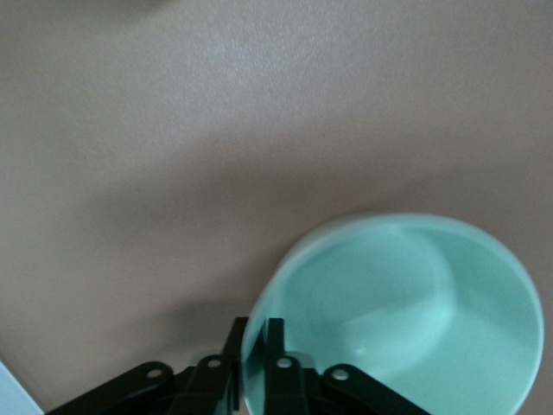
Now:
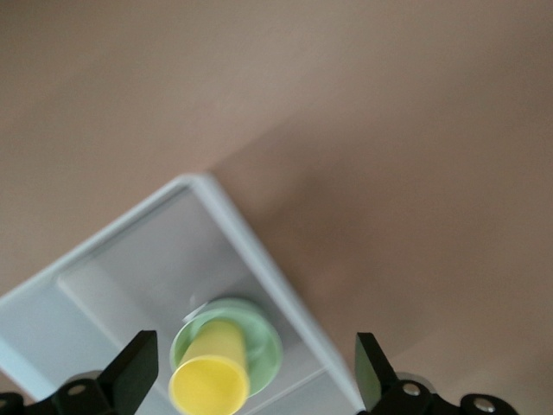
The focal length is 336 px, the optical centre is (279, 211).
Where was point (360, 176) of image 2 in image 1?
[140, 64]
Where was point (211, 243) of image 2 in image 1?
out of view
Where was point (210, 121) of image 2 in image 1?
out of view
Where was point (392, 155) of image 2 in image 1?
[232, 15]
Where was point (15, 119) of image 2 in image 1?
out of view
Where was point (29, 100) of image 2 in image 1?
out of view
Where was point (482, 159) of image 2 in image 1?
[479, 73]
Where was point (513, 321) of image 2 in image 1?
out of view
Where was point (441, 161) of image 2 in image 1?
[366, 57]
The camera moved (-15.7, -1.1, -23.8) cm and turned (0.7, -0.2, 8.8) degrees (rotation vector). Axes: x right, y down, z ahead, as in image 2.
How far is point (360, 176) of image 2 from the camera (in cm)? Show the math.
In image 1: (140, 64)
Lens distortion: small
Without the rotation = (140, 64) rotated by (-0.7, 0.2, -8.8) degrees = (122, 92)
Disparity in x = 122 - 360 = -238 px
Pixels from centre = 122 - 279 = -157 px
Depth = (focal length * move right - pixels from centre * move ahead) / disparity = (336 * (-15.7) - (-157) * (-23.8)) / (-238) = (-5275.2 - 3736.6) / (-238) = -9011.8 / (-238) = 37.9 cm
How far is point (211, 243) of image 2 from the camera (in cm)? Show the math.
In image 1: out of view, so can't triangulate
Depth ~ 38.3 cm
